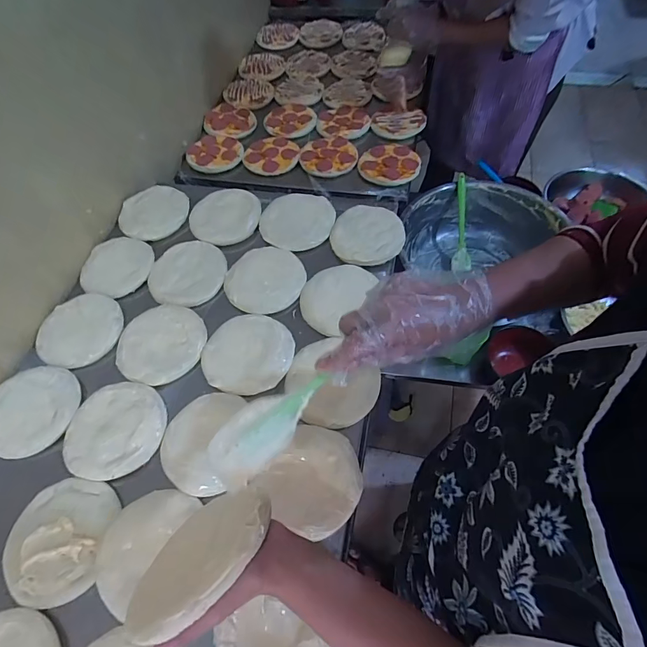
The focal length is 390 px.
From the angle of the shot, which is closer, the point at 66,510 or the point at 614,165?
the point at 66,510

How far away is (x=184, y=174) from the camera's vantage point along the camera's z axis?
1.02 meters

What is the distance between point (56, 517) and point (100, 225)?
55.3 cm

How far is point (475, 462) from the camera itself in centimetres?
39.0

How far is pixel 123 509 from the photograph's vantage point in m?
0.54

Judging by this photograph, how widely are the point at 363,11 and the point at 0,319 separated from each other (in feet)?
5.06

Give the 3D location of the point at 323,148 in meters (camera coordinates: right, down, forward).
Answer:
(-0.001, -0.454, 1.015)

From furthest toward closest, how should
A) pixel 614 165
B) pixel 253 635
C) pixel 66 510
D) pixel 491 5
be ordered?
pixel 614 165 > pixel 491 5 > pixel 66 510 > pixel 253 635

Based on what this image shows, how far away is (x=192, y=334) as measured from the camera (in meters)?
0.68

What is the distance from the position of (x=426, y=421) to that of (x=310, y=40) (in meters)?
1.38

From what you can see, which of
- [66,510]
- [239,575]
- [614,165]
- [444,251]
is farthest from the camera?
[614,165]

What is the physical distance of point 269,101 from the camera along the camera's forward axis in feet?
3.91

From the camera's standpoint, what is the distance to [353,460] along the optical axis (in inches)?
21.19

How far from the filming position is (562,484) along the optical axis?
0.23 meters

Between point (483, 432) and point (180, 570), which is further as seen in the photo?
point (483, 432)

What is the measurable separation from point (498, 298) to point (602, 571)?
0.23 metres

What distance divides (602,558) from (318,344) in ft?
1.58

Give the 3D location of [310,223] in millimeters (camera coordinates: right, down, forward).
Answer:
(-26, -199, 781)

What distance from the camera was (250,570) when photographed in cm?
32.9

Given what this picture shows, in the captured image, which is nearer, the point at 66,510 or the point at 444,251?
the point at 66,510

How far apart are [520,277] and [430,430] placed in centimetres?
104.8

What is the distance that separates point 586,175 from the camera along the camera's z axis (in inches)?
41.98

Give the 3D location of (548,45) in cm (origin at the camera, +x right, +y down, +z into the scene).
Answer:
(53.3, -65.8, 92.6)
